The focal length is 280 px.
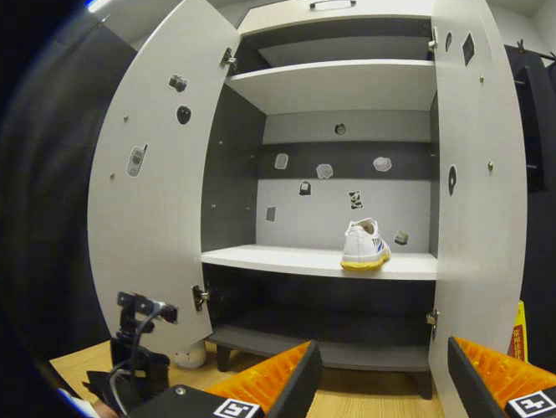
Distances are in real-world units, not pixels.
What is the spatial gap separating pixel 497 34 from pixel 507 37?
185.9 centimetres

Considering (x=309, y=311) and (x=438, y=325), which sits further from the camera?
(x=309, y=311)

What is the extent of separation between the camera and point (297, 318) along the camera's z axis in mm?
612

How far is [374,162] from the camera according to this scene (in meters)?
0.676

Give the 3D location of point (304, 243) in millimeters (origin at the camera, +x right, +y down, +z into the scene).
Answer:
(74, 109, 748)

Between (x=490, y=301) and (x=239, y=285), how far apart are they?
2.028 feet

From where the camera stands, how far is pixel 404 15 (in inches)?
15.57

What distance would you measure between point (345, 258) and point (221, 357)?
406mm

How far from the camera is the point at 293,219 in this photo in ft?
2.504

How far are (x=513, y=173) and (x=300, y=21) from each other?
0.617 m

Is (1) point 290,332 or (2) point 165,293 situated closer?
(2) point 165,293

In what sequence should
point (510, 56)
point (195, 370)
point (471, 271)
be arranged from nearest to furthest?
point (471, 271), point (195, 370), point (510, 56)

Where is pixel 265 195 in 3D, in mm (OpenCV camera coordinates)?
(-39, -44, 799)

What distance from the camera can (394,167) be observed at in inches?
25.74

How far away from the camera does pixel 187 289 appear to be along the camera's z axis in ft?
1.639

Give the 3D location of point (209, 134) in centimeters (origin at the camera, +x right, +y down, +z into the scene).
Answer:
(-16.2, -17.8, 55.8)

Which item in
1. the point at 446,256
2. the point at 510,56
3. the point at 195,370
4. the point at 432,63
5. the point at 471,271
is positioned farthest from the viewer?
the point at 510,56

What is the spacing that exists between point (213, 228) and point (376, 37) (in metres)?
0.653

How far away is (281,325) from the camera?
0.577 meters

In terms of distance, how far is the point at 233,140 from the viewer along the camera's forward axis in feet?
2.163

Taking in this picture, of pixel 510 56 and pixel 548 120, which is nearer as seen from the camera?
pixel 548 120

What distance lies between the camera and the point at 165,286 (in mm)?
446

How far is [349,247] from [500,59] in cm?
35.8
